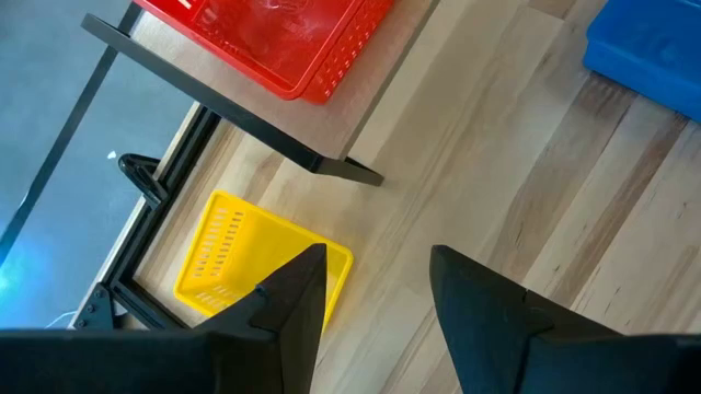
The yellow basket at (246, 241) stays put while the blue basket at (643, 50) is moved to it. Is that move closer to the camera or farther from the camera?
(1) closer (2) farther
(2) farther
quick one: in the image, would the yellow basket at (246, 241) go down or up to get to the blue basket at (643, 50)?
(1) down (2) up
(2) up
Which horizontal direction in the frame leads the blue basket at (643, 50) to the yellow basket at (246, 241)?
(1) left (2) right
(1) left
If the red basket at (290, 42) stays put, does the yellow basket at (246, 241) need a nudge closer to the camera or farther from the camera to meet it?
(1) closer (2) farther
(1) closer
